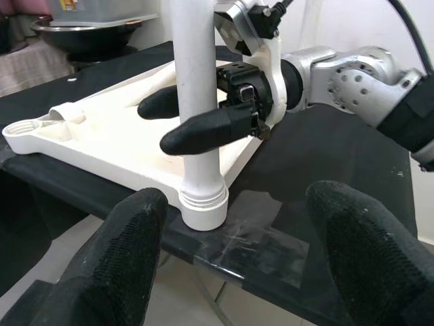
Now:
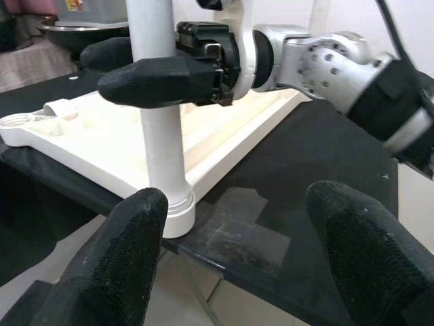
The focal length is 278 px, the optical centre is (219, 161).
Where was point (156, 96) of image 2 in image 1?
moved
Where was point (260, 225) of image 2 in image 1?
[276, 229]
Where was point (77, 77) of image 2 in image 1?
[76, 78]
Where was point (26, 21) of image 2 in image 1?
[19, 22]
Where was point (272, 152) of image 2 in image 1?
[282, 152]
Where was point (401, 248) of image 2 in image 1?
on the gripper
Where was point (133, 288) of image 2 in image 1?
on the gripper
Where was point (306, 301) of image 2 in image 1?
[330, 310]
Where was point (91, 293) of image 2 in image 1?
on the gripper
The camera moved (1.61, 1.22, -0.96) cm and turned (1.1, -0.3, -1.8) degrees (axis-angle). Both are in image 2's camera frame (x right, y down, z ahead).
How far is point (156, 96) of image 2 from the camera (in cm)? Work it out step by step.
In image 1: it moved, so can't triangulate
Depth ≈ 16.9 cm
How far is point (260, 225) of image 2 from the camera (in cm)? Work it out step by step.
In image 1: (276, 229)
Lens distortion: small
Without the rotation = (276, 229) rotated by (-1.1, 0.3, 1.8) degrees = (276, 237)
Parallax in x = 276 - 260 = 16 px
Pixels from centre = 276 - 219 = 57 px
Depth = (focal length · move right - pixels from centre · move ahead) / parallax = (278 · 1.61 - 57 · (-0.96)) / 16 = (447.58 - (-54.72)) / 16 = 502.3 / 16 = 31.4 cm
